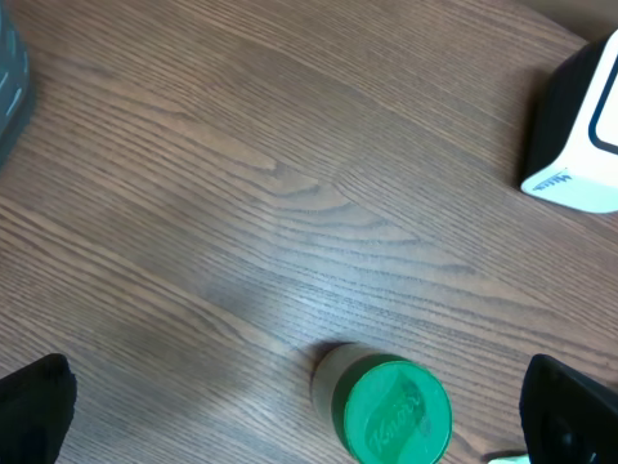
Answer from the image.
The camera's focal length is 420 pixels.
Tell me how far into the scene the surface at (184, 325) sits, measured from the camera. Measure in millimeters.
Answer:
Close to 302 mm.
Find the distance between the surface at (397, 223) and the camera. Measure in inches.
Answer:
Close to 13.7 in.
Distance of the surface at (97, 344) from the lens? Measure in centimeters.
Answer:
Depth: 28.7 cm.
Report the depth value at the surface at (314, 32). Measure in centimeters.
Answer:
Close to 36.0 cm.
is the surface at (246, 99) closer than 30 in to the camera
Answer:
yes
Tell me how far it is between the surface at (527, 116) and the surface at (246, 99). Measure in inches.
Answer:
I'd say 10.0 in.
